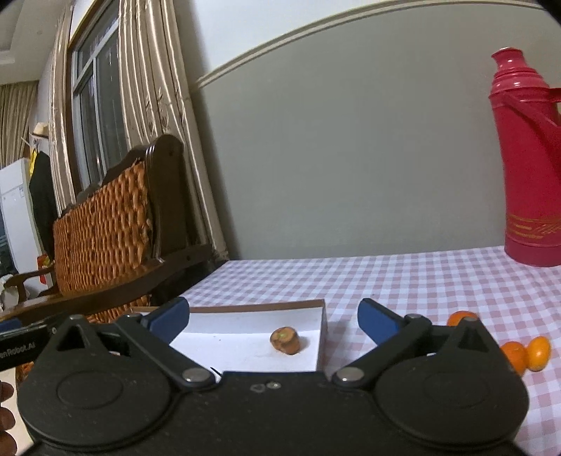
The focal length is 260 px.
Operator: Tell me the distance between the pink-and-white checked cloth at pixel (403, 281) and the tray at pixel (245, 344).
Robot: Approximately 266mm.
Operator: Would you say the tray at pixel (245, 344) or the pink-and-white checked cloth at pixel (403, 281) is farther from the camera?
Robot: The pink-and-white checked cloth.
Operator: I want to know how far the surface at (57, 160) is from the camera.
Robot: Approximately 1353mm.
Operator: what is distance of the beige striped curtain at pixel (161, 115) to the camera
Robot: Approximately 693mm.
Operator: Give me the direct distance from the surface at (315, 335) to the beige striped curtain at pixel (161, 115).
Robot: Approximately 748mm.
